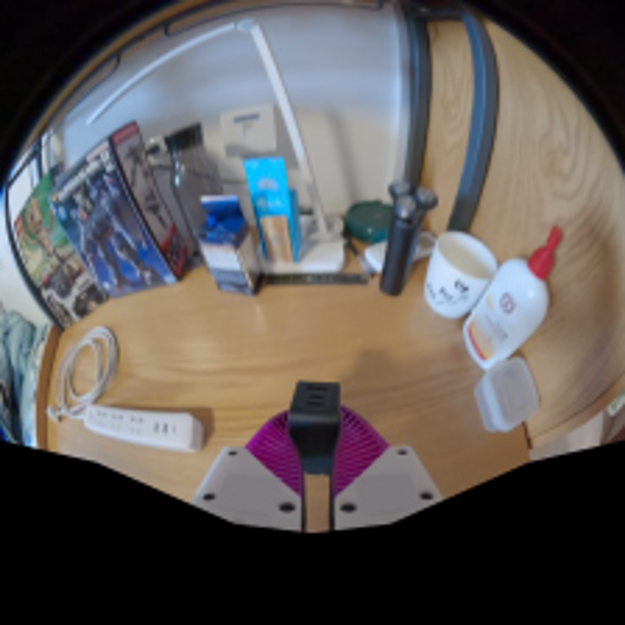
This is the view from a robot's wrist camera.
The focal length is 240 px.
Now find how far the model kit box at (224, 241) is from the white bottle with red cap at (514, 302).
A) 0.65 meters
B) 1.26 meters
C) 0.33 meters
C
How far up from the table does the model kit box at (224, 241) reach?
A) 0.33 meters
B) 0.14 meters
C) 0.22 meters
B
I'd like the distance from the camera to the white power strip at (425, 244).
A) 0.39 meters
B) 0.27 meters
A
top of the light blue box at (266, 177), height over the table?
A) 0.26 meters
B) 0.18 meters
B
